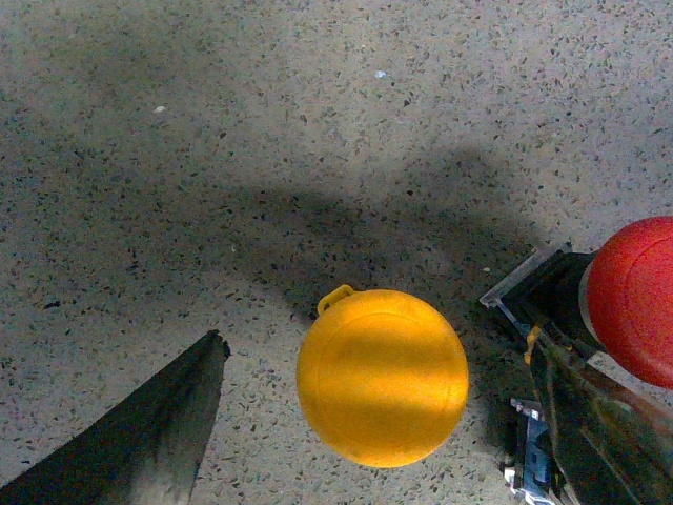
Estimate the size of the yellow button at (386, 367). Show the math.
Real size ≈ 3.7 cm
Edges: (350, 459), (414, 297)
Size in pixels = √((414 - 350)² + (459 - 297)²) = 174 px
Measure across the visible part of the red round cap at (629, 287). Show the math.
Real size ≈ 3.3 cm
Edges: (629, 225), (629, 371)
Size in pixels = 371 - 225 = 146 px
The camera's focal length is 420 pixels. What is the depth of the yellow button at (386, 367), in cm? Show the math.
Distance = focal length · real size / size in pixels = 420 · 3.7 / 174 = 8.9 cm
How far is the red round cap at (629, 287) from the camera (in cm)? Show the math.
Distance = focal length · real size / size in pixels = 420 · 3.3 / 146 = 9.5 cm
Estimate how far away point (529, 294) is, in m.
0.132
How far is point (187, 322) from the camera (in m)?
0.169
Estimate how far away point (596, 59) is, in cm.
18.5
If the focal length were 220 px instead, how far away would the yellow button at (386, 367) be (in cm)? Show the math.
Distance = focal length · real size / size in pixels = 220 · 3.7 / 174 = 4.7 cm
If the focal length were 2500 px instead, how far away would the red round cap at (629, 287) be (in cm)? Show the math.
Distance = focal length · real size / size in pixels = 2500 · 3.3 / 146 = 56.5 cm
